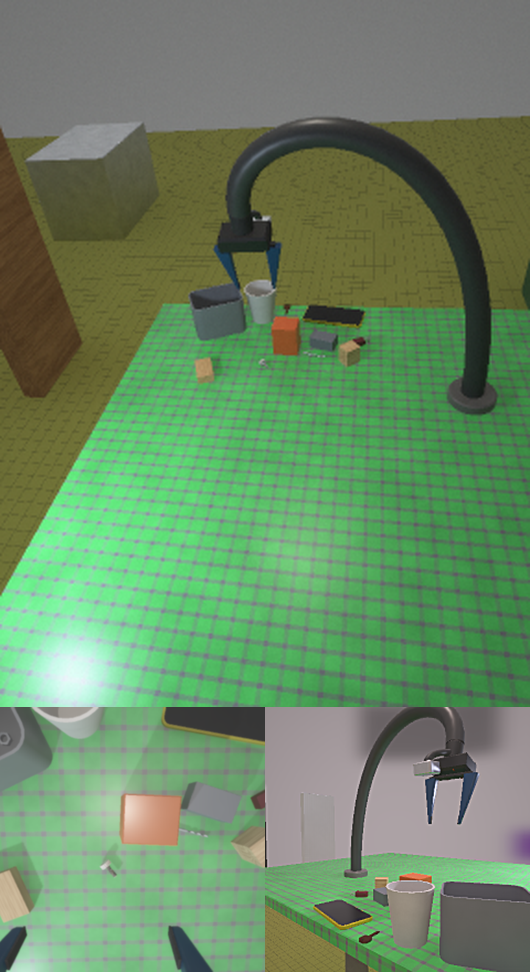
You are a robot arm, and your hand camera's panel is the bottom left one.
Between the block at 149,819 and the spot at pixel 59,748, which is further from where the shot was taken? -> Farther: the spot at pixel 59,748
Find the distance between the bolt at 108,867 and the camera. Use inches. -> I'd say 10.9 in.
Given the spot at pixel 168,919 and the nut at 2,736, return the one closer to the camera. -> The closer one is the nut at 2,736.
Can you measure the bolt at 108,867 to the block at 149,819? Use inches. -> Roughly 3.9 in in a straight line.
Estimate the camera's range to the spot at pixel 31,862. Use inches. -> Close to 10.9 in.
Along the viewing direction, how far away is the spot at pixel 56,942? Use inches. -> About 11.7 in.
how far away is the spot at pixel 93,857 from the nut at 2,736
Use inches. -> About 7.0 in apart.
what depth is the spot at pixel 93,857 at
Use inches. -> It's about 11.2 in away.
